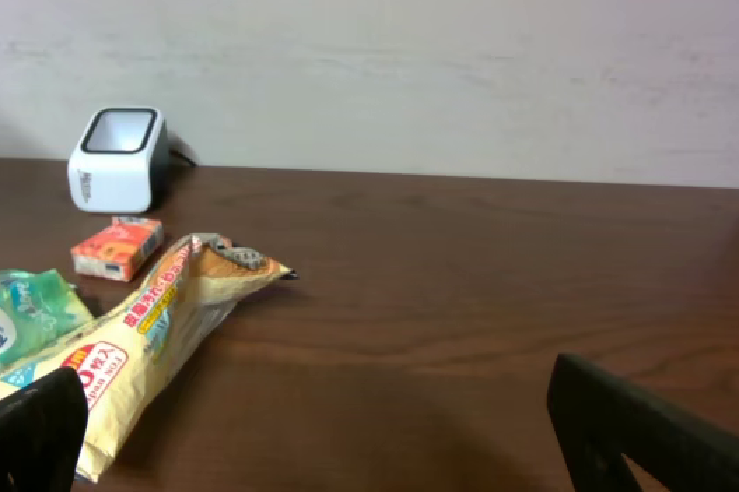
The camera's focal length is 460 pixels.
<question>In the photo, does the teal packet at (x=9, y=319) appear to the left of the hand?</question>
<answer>yes</answer>
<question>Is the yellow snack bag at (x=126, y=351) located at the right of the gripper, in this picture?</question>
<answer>no</answer>
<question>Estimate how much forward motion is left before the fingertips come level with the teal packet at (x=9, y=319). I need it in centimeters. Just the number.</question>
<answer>16.3</answer>
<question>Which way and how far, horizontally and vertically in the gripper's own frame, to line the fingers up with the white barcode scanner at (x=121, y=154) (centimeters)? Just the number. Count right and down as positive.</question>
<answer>(-20.0, 4.6)</answer>
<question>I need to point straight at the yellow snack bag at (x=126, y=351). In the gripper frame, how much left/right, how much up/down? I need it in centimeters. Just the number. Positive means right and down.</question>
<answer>(-9.4, 7.9)</answer>
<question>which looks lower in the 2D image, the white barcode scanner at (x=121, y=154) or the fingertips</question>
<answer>the fingertips</answer>
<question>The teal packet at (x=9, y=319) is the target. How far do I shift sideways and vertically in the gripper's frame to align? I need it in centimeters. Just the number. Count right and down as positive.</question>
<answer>(-18.9, 9.3)</answer>
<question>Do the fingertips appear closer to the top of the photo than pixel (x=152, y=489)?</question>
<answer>yes</answer>
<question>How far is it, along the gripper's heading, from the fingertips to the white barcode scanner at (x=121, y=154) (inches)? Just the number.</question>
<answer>15.6</answer>
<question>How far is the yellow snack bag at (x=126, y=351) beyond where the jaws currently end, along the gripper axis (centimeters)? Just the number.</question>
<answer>11.6</answer>
